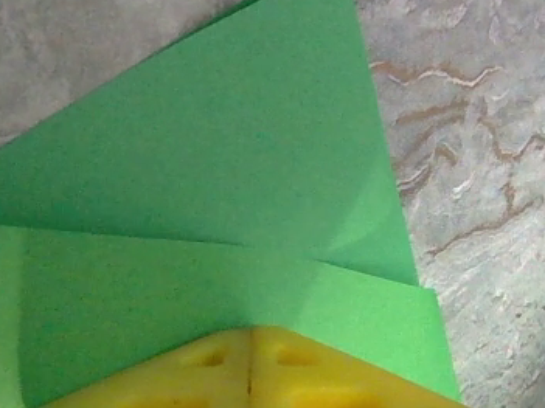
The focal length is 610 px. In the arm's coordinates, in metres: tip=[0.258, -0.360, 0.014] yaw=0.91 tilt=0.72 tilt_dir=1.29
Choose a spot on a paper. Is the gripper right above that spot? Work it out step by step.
Paper: at (239, 138)
Spot straight below the gripper: (239, 358)
Offset right in the image ~ -0.003 m
Offset up in the image ~ 0.036 m
Image right, in the arm's axes = (cos(yaw), sin(yaw)) = (cos(0.91), sin(0.91)) = (0.614, 0.790)
Image up, in the arm's axes = (-sin(yaw), cos(yaw)) = (-0.790, 0.614)
Move = offset right * image right + offset up * image up = -0.003 * (0.614, 0.790) + 0.036 * (-0.790, 0.614) = (-0.030, 0.020) m
Goal = tip + move = (0.258, -0.360) + (-0.030, 0.020) = (0.228, -0.340) m
Distance to move = sqrt((-0.030)**2 + 0.020**2) = 0.036 m
Lined up (within 0.02 m)? 0.036 >= 0.02, so no
